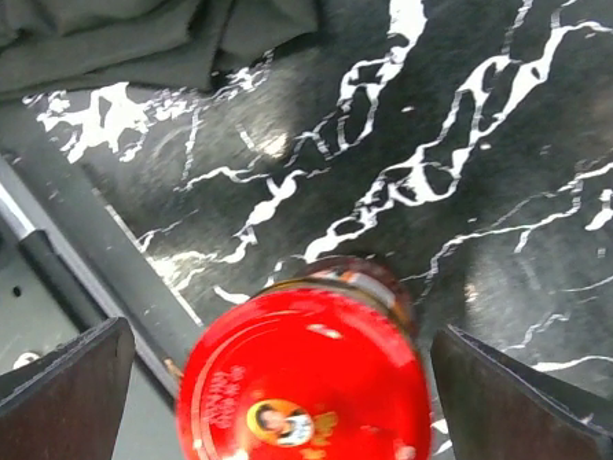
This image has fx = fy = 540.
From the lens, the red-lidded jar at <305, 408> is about 12.5 cm away.
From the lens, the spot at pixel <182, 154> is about 27.6 cm away.
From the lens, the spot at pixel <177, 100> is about 27.6 cm away.
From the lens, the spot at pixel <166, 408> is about 28.1 cm away.
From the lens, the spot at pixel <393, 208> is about 25.9 cm away.
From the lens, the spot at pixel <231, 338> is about 13.2 cm away.
